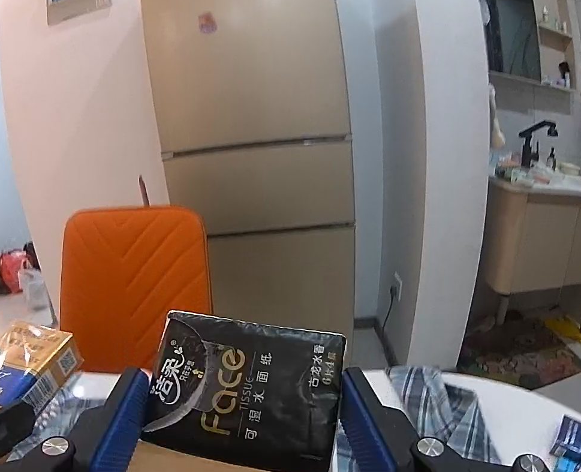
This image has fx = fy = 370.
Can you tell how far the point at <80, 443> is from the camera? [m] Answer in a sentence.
The point at <80, 443> sits 0.066 metres from the camera.
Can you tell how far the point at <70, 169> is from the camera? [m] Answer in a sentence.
The point at <70, 169> sits 1.415 metres from the camera.
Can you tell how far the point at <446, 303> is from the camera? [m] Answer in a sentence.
The point at <446, 303> sits 1.233 metres from the camera.
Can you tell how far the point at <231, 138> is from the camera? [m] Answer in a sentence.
The point at <231, 138> sits 0.941 metres from the camera.
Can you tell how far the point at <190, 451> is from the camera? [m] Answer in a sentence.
The point at <190, 451> sits 0.096 metres from the camera.
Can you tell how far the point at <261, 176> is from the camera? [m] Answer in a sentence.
The point at <261, 176> sits 0.978 metres from the camera.
